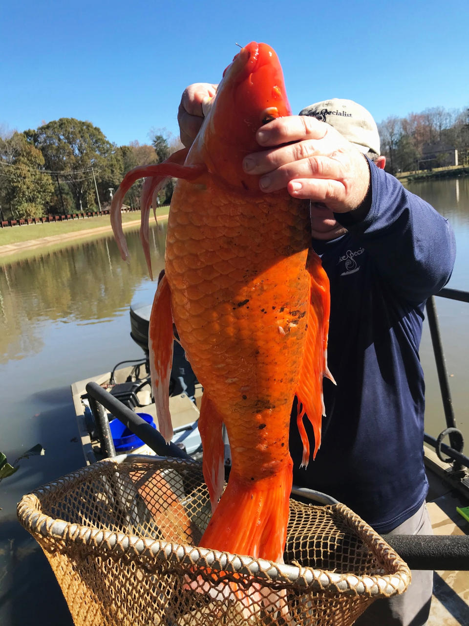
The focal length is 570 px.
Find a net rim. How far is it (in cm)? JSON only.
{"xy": [207, 554], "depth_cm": 54.9}
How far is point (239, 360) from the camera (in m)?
0.688
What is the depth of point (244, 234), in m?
0.654
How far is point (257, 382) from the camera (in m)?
0.700
